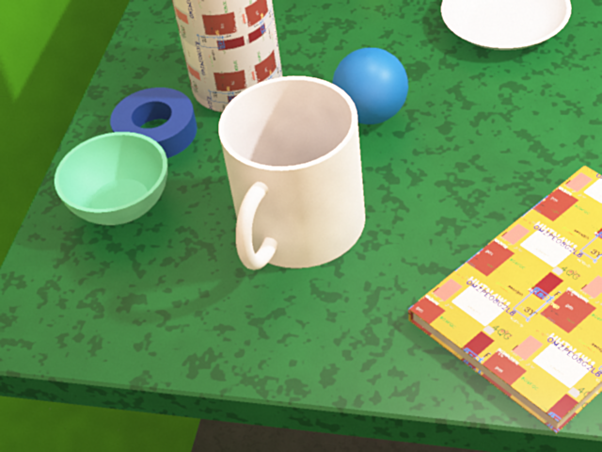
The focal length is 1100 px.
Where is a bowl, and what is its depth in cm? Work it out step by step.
Pixel: (112, 177)
Opposite edges: (55, 178), (166, 178)
Apparent span = 166 − 55 = 111 px
Physical span ≈ 8.2 cm
Depth = focal length × physical span / apparent span = 1100 × 8.2 / 111 = 81.3 cm
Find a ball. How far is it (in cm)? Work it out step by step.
Pixel: (372, 84)
Opposite edges: (352, 52), (394, 114)
Apparent span = √((394 − 352)² + (114 − 52)²) = 75 px
Physical span ≈ 5.6 cm
Depth = focal length × physical span / apparent span = 1100 × 5.6 / 75 = 82.1 cm
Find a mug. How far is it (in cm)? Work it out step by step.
Pixel: (298, 197)
Opposite edges: (283, 77), (301, 266)
Apparent span = √((301 − 283)² + (266 − 77)²) = 190 px
Physical span ≈ 13.0 cm
Depth = focal length × physical span / apparent span = 1100 × 13.0 / 190 = 75.3 cm
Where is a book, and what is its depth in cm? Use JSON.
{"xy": [531, 305], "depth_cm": 70.0}
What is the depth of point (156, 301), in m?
0.750
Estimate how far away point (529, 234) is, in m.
0.741
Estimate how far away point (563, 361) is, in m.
0.669
